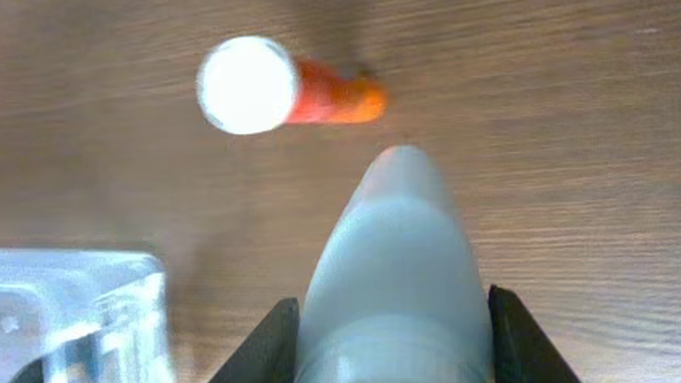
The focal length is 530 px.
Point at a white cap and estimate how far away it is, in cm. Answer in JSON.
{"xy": [248, 79], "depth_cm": 18.4}
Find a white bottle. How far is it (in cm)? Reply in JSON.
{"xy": [395, 348], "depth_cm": 7.0}
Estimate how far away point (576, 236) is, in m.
0.28
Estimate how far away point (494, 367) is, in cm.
7.8
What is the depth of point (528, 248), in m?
0.29
